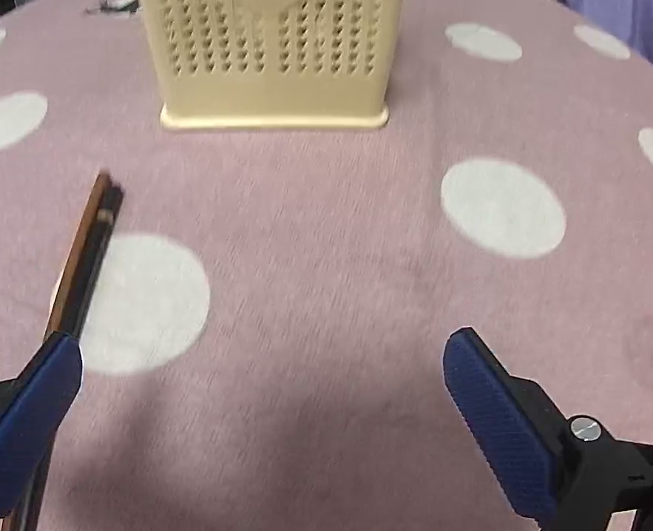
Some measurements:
Operator: Identify the one closer to the camera: the spot at pixel [404, 526] or the spot at pixel [350, 217].
Robot: spot at pixel [404, 526]
Operator: Find how much deeper the spot at pixel [513, 337] is than the spot at pixel [361, 497] in this image. (in millimeters) Leave out the unit.
Robot: 40
Operator: Please determine whether the spot at pixel [413, 119] is closer to the camera than the spot at pixel [198, 66]. (Y/N)
Robot: N.
Operator: How far into the scene is the spot at pixel [600, 229], counting from the camera in millimeters? Leave out the unit.
Robot: 217
Operator: Roughly how far is the spot at pixel [413, 119] from the spot at pixel [361, 497] in the actual scene in millimeters? Leave out the unit.
Robot: 209
